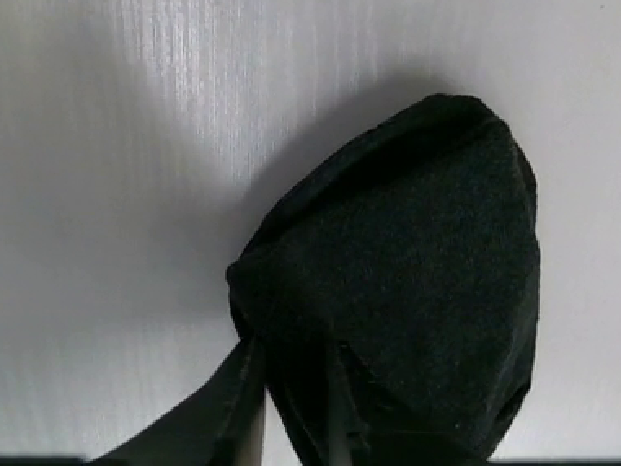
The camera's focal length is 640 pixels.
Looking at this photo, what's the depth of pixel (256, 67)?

13.7 cm

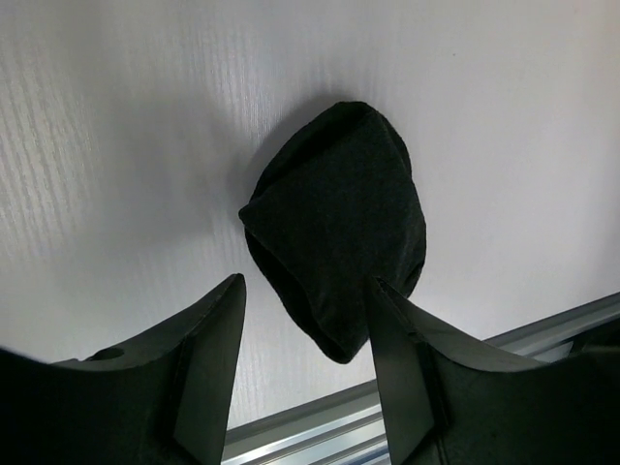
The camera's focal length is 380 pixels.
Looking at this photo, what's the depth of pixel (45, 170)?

13.3 cm

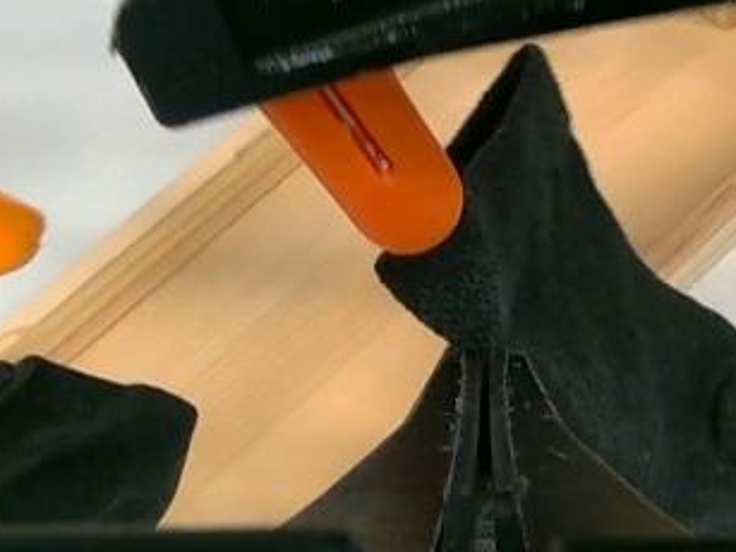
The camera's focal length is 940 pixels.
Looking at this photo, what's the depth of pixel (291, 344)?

53.7 cm

